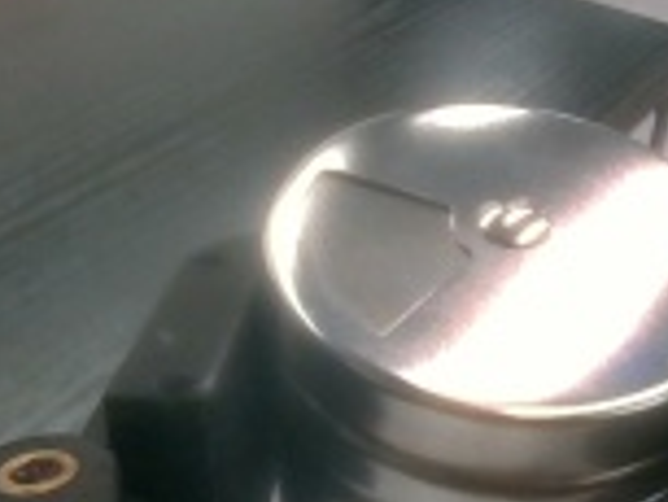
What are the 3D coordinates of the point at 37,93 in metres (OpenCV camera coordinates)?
(-0.081, -0.043, 0.265)

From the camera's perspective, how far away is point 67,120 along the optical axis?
0.254 meters

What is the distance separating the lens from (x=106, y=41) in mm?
293

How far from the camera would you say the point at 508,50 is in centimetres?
29.4

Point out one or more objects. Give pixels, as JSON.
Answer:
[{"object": "steel shaker lid", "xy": [504, 259]}]

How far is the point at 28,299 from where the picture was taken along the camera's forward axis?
0.195m

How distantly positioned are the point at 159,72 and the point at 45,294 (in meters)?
0.100

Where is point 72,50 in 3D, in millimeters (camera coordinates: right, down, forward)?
(-77, -59, 287)

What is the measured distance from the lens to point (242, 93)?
10.51 inches

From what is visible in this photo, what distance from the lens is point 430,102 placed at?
26.5cm

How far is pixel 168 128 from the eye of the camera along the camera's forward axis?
25.0 centimetres

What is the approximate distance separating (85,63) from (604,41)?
161 mm

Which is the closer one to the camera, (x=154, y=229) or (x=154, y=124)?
(x=154, y=229)

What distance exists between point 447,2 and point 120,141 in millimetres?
132

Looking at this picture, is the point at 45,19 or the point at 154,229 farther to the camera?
the point at 45,19

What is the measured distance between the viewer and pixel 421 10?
0.316m

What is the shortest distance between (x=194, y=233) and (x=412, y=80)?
93mm
